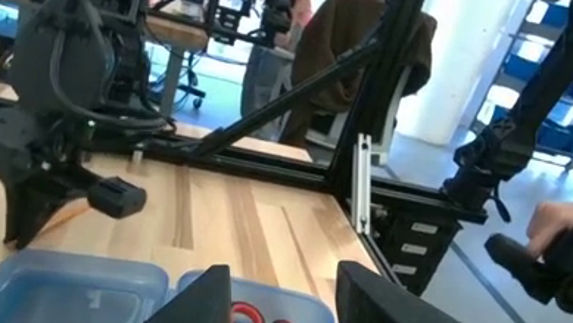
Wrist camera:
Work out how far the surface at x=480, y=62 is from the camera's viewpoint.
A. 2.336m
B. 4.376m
B
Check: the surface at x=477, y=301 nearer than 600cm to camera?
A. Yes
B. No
A
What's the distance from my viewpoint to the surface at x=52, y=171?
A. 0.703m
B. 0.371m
B
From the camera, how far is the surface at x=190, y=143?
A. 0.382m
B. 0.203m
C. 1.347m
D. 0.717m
D
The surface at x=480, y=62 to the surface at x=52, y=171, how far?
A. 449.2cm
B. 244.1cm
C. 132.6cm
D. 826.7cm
A
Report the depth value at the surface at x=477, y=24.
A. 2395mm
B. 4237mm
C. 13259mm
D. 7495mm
B
